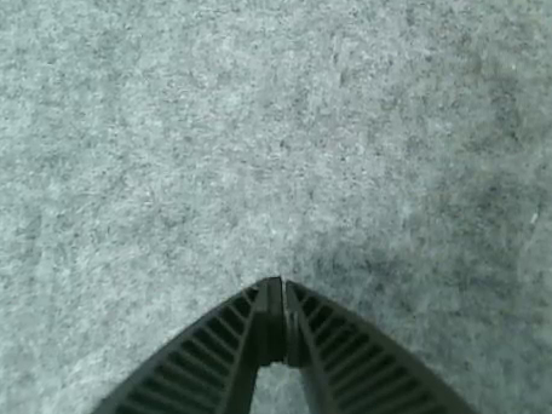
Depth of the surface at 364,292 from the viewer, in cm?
approx. 15.3 cm
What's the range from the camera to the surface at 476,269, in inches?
approx. 5.9 in
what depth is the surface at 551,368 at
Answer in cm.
approx. 14.2 cm
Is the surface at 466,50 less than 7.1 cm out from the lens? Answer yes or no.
no
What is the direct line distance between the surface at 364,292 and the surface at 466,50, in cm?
approx. 8.3 cm
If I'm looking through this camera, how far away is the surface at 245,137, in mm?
approx. 170 mm
